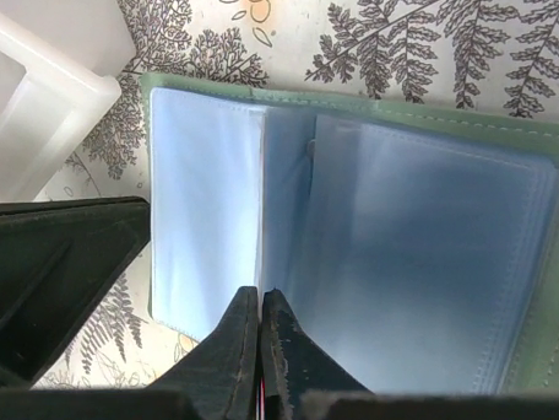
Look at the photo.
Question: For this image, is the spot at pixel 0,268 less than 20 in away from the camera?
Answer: Yes

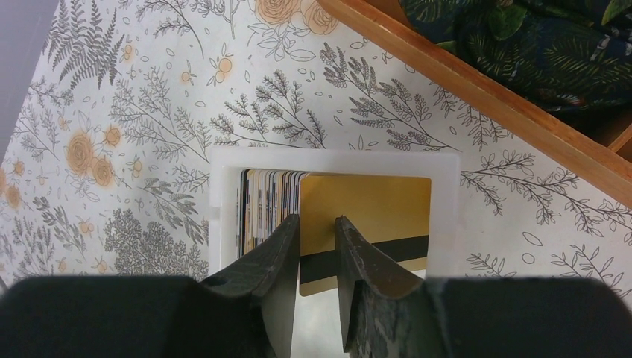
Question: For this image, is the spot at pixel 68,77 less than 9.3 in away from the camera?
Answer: No

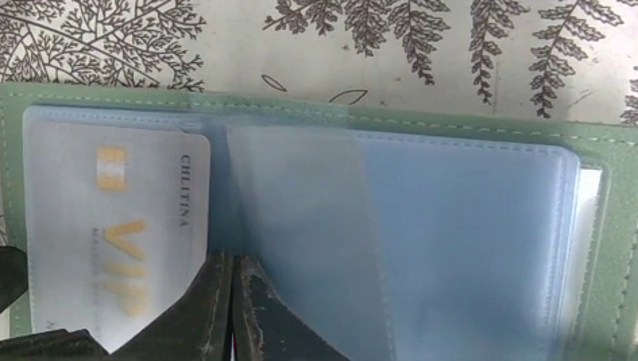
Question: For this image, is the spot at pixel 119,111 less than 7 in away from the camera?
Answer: Yes

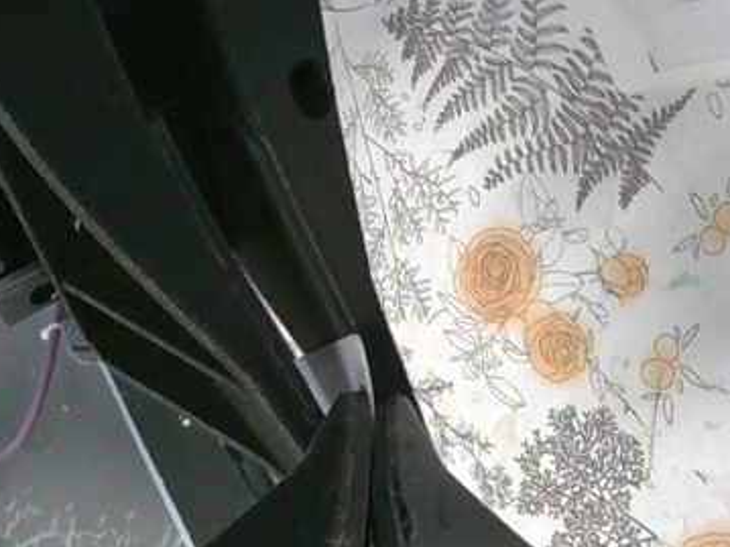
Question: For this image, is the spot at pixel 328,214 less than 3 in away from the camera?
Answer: No

